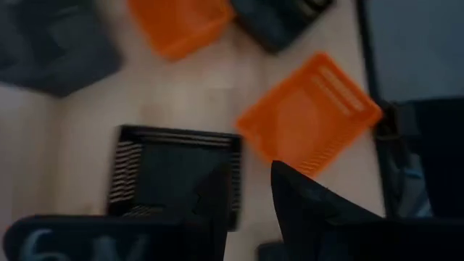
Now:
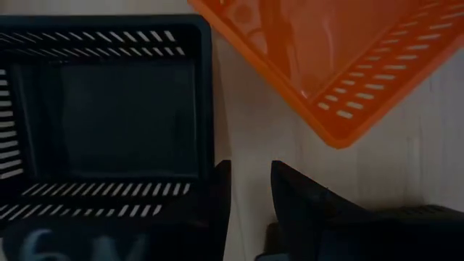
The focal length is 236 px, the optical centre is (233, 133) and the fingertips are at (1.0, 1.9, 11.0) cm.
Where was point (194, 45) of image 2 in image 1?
[235, 144]
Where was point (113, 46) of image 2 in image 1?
[195, 140]
